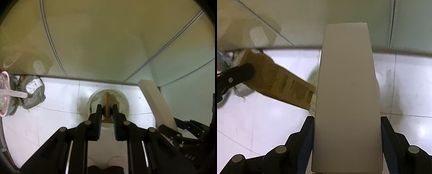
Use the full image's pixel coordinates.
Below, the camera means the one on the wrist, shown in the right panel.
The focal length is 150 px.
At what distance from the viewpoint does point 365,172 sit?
8.7 centimetres

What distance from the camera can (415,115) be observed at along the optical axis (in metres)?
0.422

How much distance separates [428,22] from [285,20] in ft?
0.955

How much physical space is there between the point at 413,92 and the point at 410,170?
1.484 feet

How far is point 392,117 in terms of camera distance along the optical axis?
1.462 ft

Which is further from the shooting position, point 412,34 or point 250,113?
point 250,113

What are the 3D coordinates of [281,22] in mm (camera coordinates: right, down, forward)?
(-102, -146, 313)

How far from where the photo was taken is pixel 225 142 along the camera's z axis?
686mm

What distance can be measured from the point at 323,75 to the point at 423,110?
43.6 centimetres

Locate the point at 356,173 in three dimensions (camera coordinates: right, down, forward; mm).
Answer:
(20, 58, 89)

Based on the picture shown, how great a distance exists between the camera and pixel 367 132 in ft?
0.323

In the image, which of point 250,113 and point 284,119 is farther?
point 250,113

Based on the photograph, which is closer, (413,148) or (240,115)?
(413,148)

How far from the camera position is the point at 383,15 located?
0.752 feet

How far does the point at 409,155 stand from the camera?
0.063 m

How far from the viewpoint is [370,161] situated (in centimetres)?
8.9

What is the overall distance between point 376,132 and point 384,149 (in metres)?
0.014

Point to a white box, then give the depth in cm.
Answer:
[347,97], 11.5 cm
